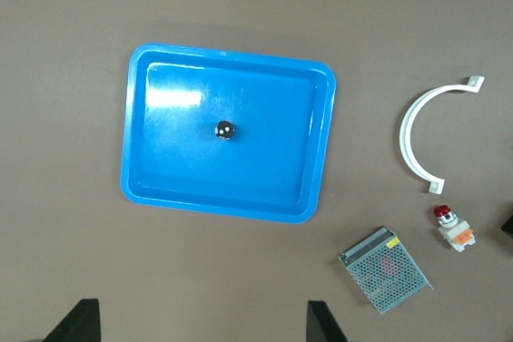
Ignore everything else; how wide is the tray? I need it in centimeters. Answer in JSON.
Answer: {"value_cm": 33.2}
